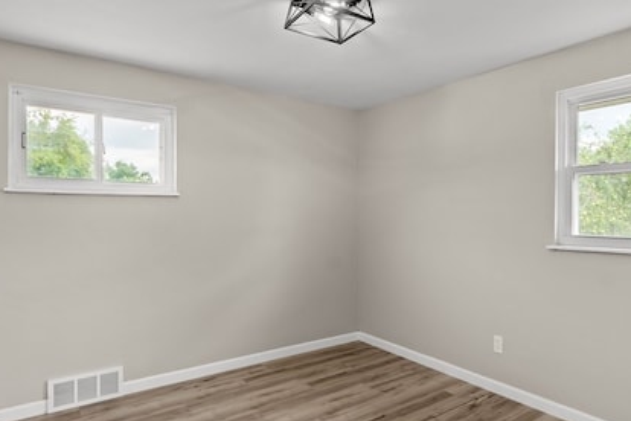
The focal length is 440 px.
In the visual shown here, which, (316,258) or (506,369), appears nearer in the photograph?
(506,369)

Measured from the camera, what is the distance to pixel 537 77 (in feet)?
9.43

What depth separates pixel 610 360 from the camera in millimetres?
2436

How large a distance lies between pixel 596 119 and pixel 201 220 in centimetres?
299

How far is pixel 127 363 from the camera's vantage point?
11.2ft

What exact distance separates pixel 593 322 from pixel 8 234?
3701 mm

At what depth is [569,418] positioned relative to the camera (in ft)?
8.64

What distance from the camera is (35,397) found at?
10.2 ft

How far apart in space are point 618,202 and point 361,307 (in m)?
2.66

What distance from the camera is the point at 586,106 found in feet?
8.79

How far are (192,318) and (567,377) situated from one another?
279cm

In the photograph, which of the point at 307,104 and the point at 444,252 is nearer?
the point at 444,252

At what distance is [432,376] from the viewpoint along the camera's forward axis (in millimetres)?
3506

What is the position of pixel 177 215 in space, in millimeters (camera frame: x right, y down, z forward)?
(-1047, 44, 3619)

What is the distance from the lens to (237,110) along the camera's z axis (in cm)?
390

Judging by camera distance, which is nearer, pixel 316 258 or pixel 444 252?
pixel 444 252

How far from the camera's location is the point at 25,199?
10.2 feet

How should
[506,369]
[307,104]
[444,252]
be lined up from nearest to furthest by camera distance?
[506,369]
[444,252]
[307,104]

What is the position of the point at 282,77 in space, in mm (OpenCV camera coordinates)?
(-237, -1057, 3586)

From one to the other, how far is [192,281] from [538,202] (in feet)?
8.83

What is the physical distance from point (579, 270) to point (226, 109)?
2.97 metres

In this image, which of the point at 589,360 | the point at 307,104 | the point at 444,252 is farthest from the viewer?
the point at 307,104

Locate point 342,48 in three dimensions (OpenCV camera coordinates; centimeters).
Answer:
(19, -107, 294)
